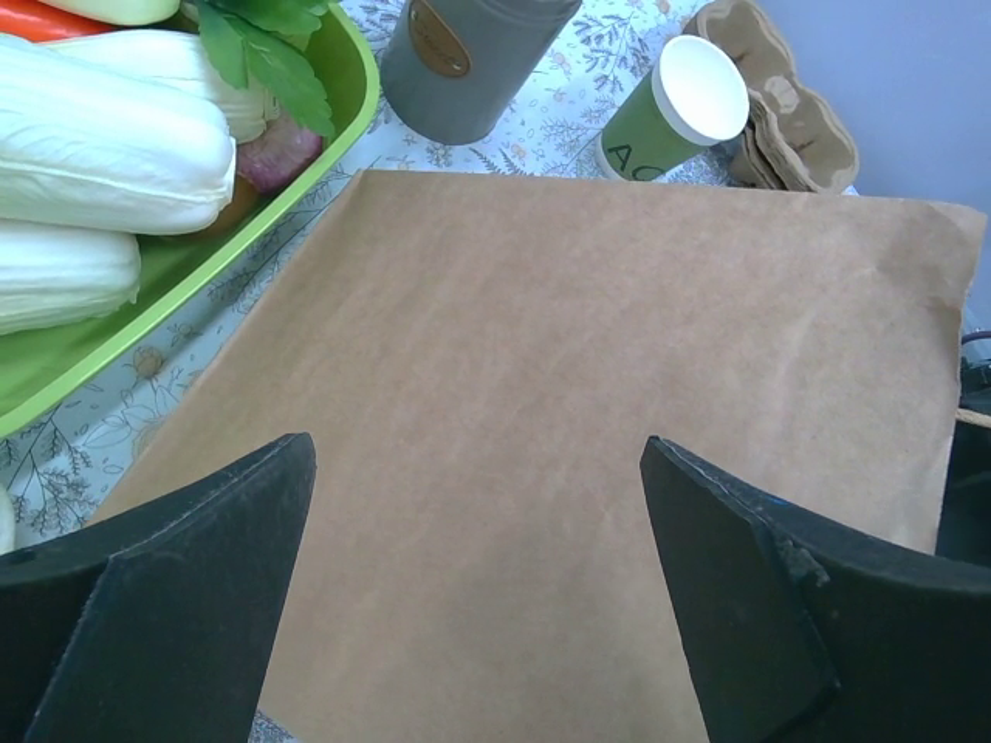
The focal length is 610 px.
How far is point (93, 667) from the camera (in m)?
0.07
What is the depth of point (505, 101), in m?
0.47
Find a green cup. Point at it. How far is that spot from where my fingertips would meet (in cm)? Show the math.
Where the fingertips would meet: pixel (477, 450), depth ≈ 14.9 cm
Green cup: pixel (689, 107), depth ≈ 45.8 cm
Forward = object depth - fingertip depth = 45.8 - 14.9 = 30.9 cm
Right of the fingertips ≈ 15.8 cm
Down from the fingertips ≈ -22.3 cm
Straight-line distance = √(forward² + right² + down²) = √(30.9² + 15.8² + (-22.3)²) = 41.3 cm
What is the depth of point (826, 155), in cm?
59.4
